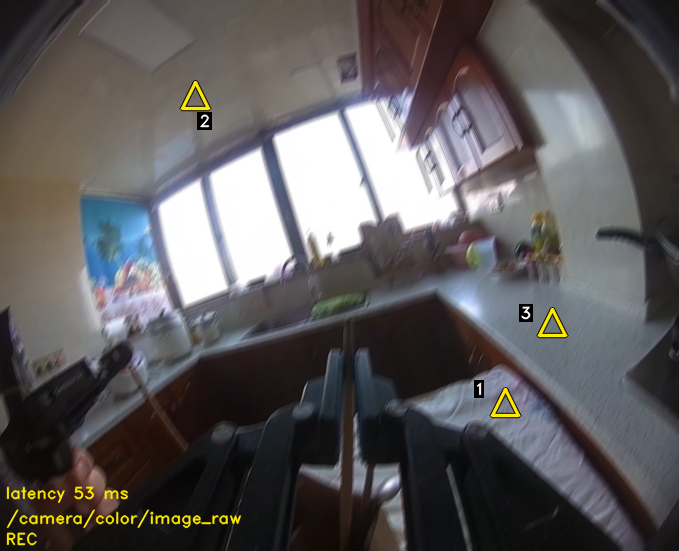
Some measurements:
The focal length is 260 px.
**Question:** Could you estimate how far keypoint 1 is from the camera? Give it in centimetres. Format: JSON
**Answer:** {"value_cm": 39}

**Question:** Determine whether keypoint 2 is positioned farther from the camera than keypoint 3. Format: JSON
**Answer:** {"value": true}

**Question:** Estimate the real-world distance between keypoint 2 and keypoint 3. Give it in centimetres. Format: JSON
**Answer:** {"value_cm": 193}

